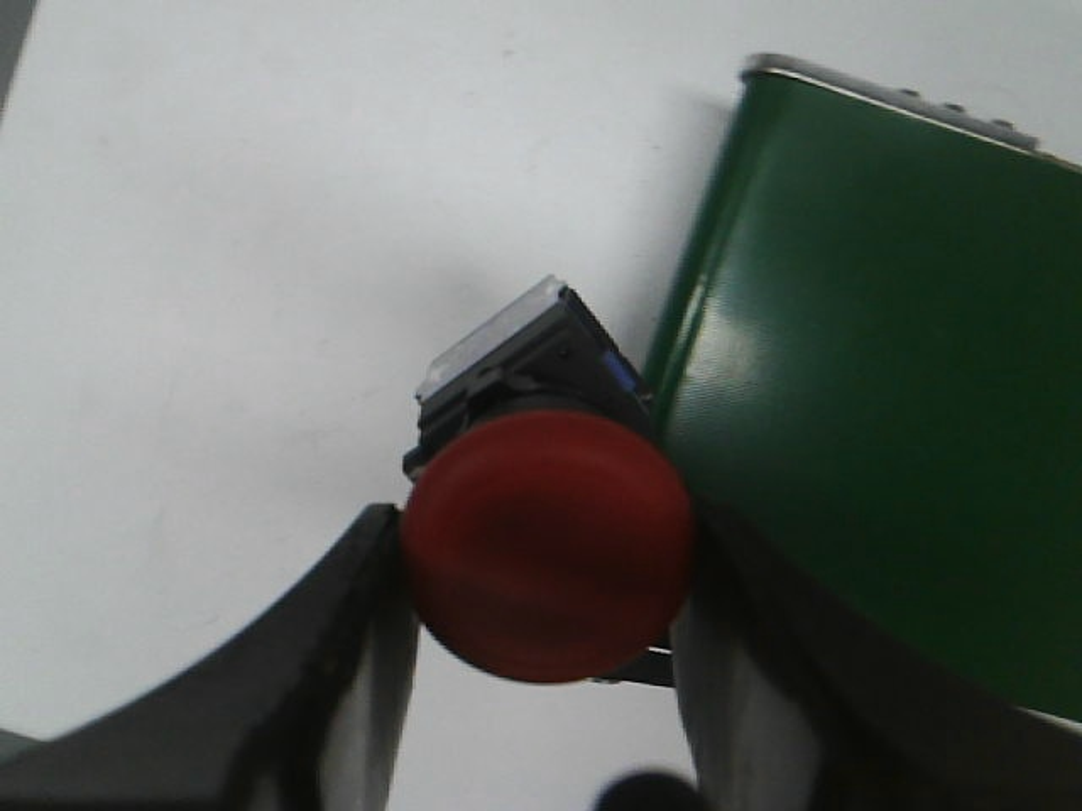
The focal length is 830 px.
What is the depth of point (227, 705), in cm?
6.8
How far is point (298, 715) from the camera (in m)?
0.07
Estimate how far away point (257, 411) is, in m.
0.30
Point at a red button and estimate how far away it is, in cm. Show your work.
Position in the image: (550, 524)
Endpoints: (403, 546), (692, 546)
Size in pixels = 692 - 403 = 289 px
Real size ≈ 3.8 cm
Depth = focal length × real size / size in pixels = 830 × 3.8 / 289 = 10.9 cm
